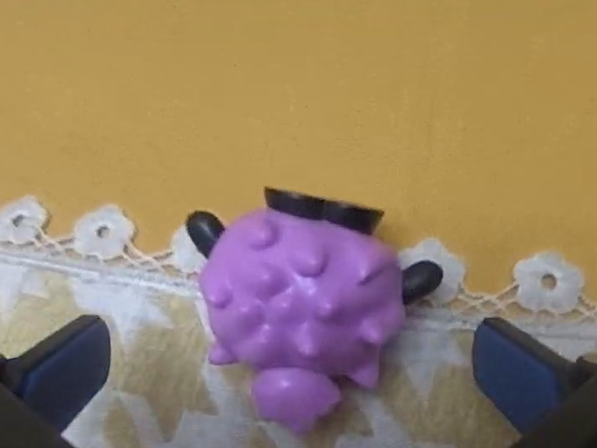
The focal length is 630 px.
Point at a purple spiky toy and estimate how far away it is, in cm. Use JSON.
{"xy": [306, 297], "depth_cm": 13.9}
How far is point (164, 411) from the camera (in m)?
0.173
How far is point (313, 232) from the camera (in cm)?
14.6
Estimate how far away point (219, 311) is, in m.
0.148
